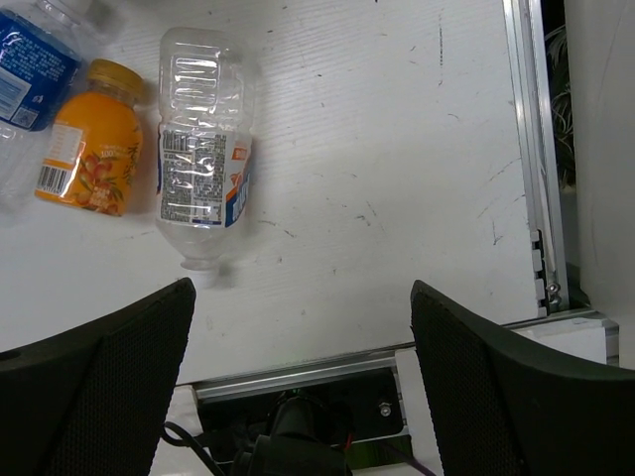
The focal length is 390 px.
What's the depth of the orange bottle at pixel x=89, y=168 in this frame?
28.6 centimetres.
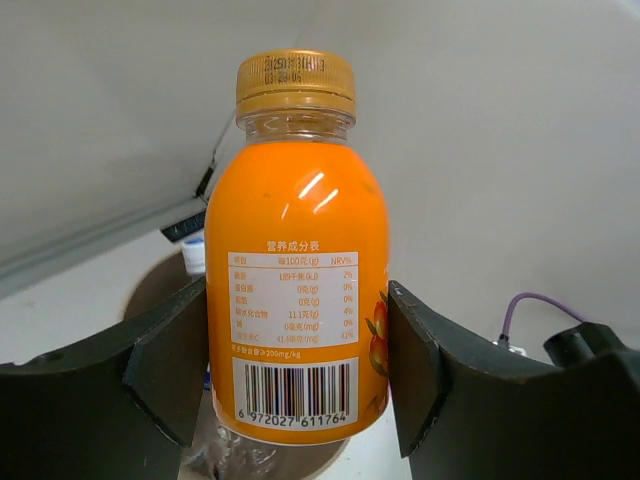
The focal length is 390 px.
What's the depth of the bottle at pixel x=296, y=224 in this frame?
10.5 centimetres.
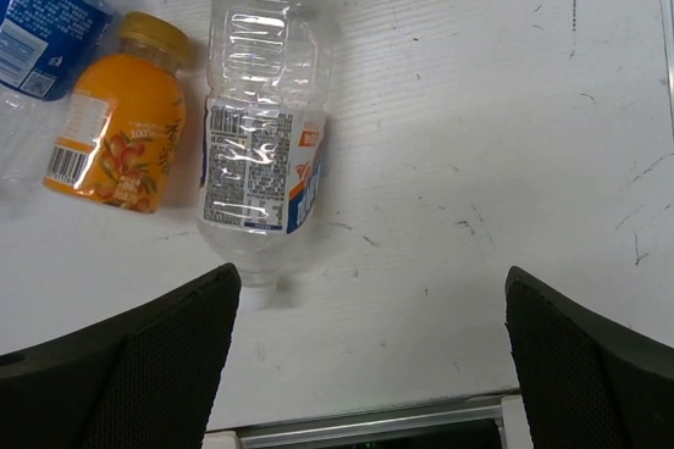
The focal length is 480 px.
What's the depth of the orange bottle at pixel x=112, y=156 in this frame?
27.2 centimetres.
